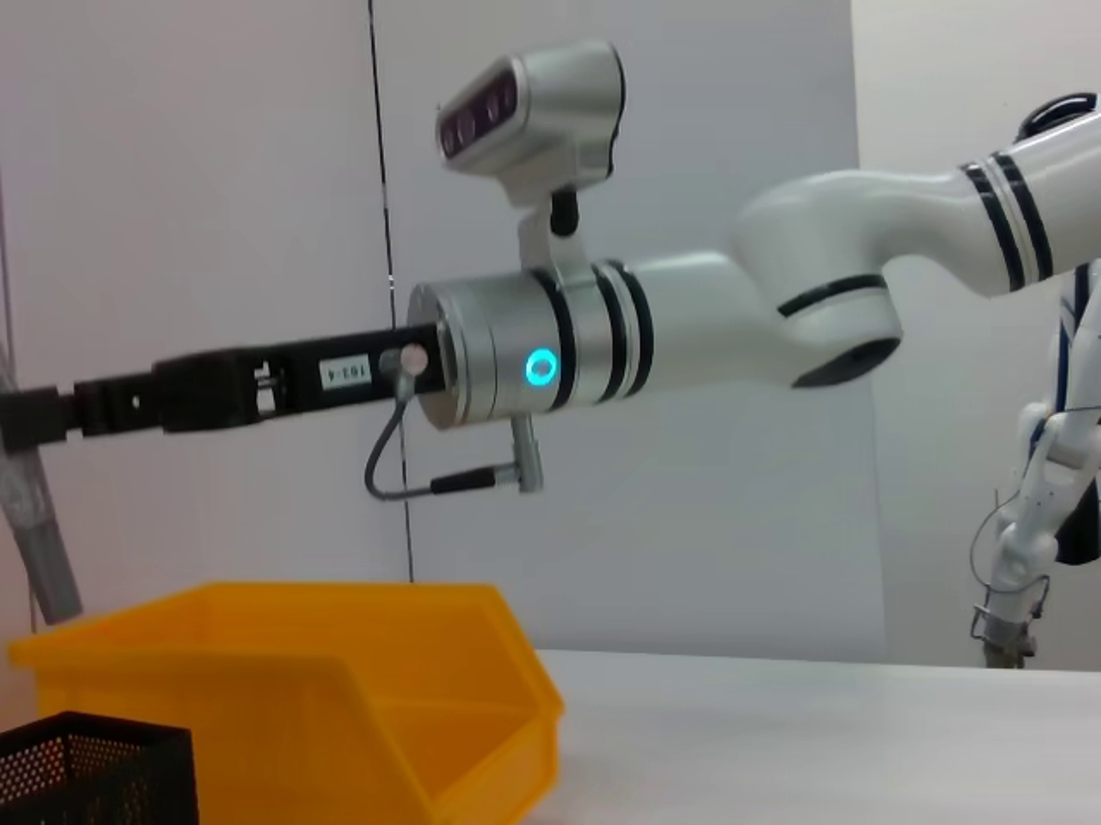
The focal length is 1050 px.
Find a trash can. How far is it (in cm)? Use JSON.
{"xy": [343, 669], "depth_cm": 41.2}
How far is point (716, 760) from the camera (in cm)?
58.3
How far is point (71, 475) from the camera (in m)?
0.59
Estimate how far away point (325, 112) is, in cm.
86.5
